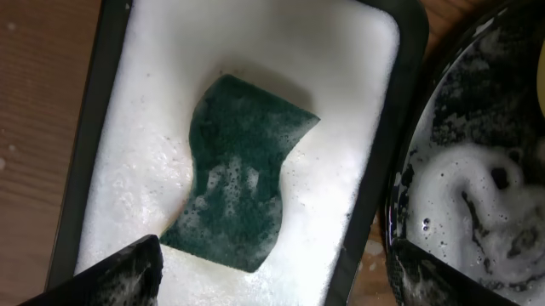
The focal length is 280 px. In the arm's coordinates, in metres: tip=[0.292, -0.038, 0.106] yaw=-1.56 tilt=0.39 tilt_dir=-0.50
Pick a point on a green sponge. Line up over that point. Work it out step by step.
Green sponge: at (243, 183)
Where the gripper would land: (247, 192)
Offset right in the picture ≈ -0.003 m
Offset up in the picture ≈ 0.006 m
Picture right, in the arm's axes = (cos(yaw), sin(yaw)) = (cos(-1.56), sin(-1.56)) = (0.011, -1.000)
Picture up, in the arm's axes = (-sin(yaw), cos(yaw)) = (1.000, 0.011)
Move = offset right × picture right + offset up × picture up = -0.003 × (0.011, -1.000) + 0.006 × (1.000, 0.011) = (0.006, 0.003) m
Goal = tip + move = (0.292, -0.038) + (0.006, 0.003) = (0.298, -0.035) m
Distance to move = √(0.006² + 0.003²) = 0.007 m
Lined up before moving (within 0.02 m)? 0.007 < 0.02, so yes
